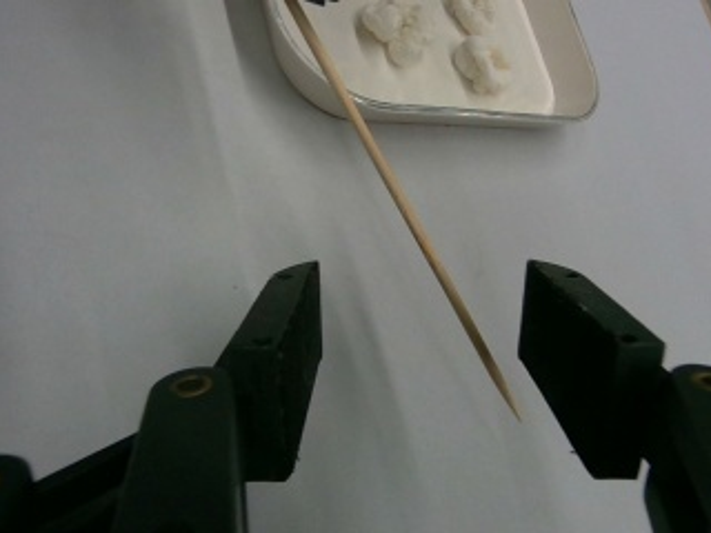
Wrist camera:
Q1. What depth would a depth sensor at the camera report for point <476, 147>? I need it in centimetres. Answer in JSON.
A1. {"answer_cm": 18.1}

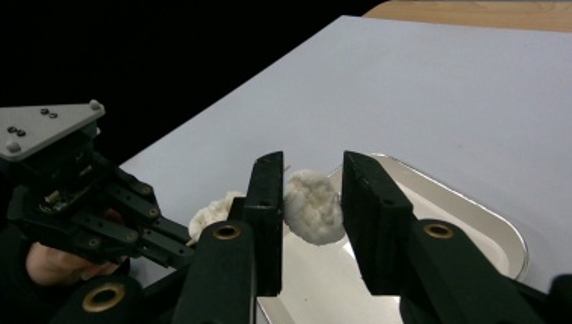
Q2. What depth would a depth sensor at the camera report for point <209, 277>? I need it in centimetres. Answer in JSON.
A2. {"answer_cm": 5.6}

